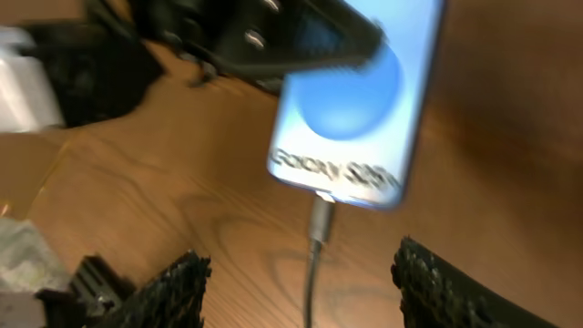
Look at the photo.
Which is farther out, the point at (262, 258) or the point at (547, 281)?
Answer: the point at (262, 258)
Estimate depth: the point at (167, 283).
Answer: about 2.8 inches
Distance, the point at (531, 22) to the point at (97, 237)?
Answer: about 30.2 inches
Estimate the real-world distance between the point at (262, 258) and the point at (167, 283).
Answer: about 13.3 inches
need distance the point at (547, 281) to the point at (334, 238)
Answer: about 7.8 inches
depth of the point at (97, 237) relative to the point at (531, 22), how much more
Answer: about 9.0 inches
